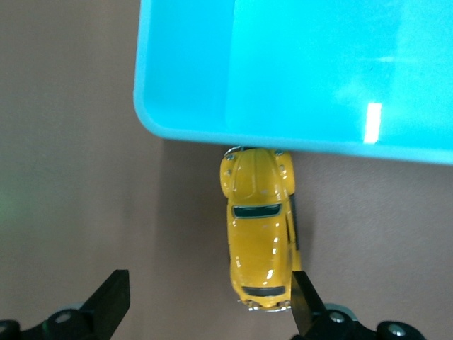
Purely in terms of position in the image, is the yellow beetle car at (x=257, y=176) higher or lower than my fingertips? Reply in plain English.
In the image, the yellow beetle car at (x=257, y=176) appears higher than the fingertips.
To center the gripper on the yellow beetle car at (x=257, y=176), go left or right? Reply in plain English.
In the photo, the yellow beetle car is found to the right of the gripper.
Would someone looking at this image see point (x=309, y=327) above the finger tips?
No.
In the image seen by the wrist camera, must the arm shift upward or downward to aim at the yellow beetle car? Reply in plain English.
From the wrist cam's viewpoint, getting the tool on the yellow beetle car means going up.
